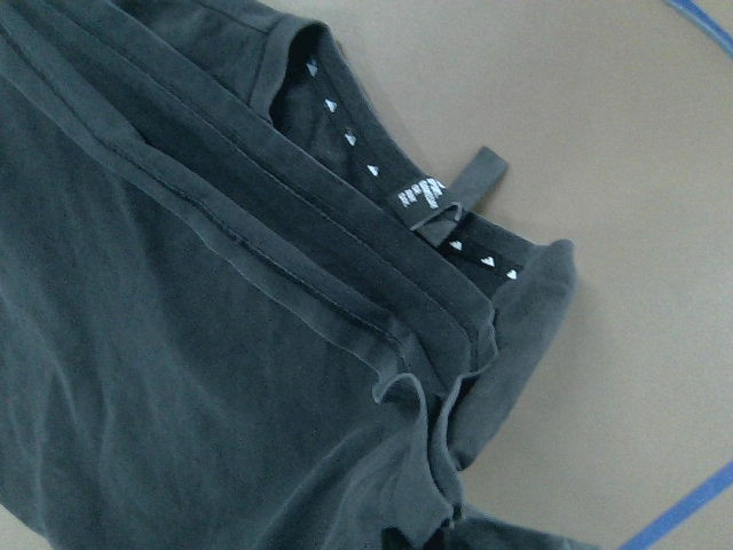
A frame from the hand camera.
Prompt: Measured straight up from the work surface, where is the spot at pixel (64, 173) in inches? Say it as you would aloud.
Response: zero inches

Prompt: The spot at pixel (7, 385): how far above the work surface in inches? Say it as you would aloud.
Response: zero inches

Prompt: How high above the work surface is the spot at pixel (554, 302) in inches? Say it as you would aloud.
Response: two inches

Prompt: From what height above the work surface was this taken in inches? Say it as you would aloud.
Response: eleven inches

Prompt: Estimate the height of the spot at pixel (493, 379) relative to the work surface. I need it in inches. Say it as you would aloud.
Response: three inches

